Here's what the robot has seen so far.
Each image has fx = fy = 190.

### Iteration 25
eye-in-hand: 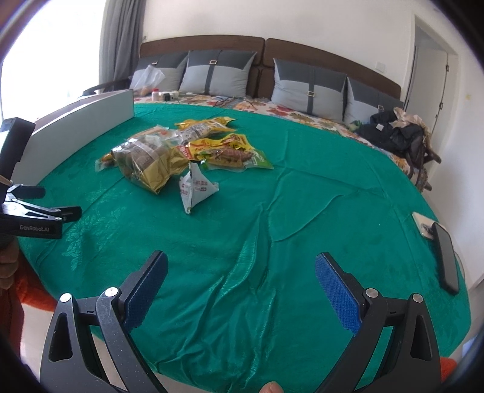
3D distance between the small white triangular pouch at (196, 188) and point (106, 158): 20.2 cm
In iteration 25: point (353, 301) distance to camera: 5.9 cm
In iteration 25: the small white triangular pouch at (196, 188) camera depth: 21.2 cm

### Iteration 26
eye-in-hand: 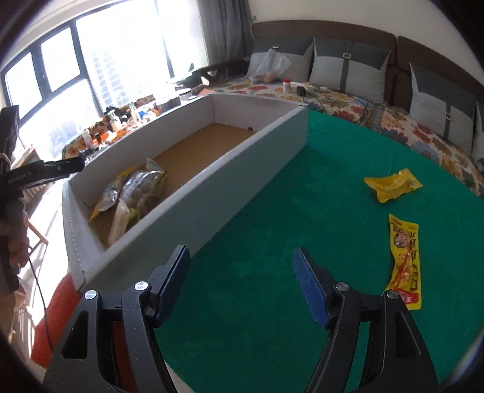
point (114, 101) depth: 215.2 cm
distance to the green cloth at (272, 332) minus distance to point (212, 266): -6.8 cm
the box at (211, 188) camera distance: 22.2 cm
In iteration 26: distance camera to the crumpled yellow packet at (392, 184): 26.7 cm

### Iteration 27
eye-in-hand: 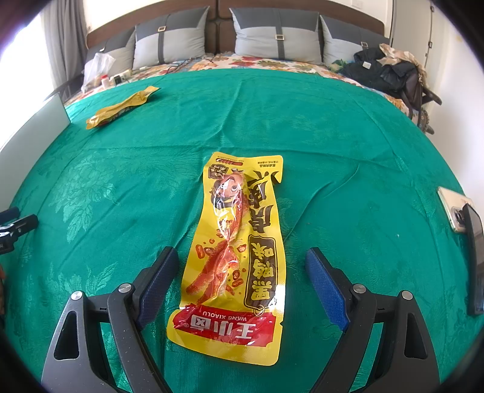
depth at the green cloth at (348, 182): 15.7 cm
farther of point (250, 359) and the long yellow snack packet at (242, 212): the long yellow snack packet at (242, 212)
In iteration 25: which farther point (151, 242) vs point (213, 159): point (213, 159)

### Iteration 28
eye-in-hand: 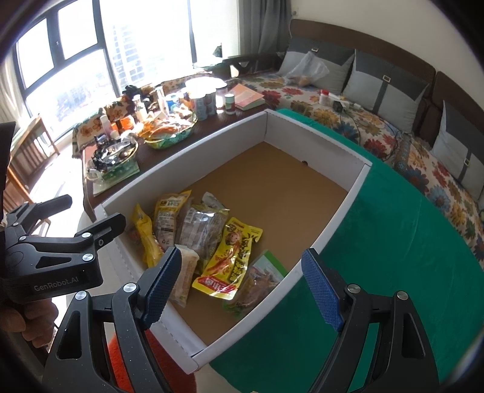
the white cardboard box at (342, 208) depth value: 26.1 cm
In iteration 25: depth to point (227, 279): 15.6 cm
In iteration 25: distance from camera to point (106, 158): 26.3 cm
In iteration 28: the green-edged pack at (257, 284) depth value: 27.0 cm
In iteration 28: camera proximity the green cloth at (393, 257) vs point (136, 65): the green cloth at (393, 257)
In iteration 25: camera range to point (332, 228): 22.0 cm
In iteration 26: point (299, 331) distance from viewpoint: 16.4 cm
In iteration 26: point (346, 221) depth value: 25.4 cm
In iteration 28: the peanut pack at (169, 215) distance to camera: 32.3 cm
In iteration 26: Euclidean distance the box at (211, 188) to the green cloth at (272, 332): 18.6 cm
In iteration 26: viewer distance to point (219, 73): 138.0 cm
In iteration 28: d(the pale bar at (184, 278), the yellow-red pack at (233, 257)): 8.5 cm
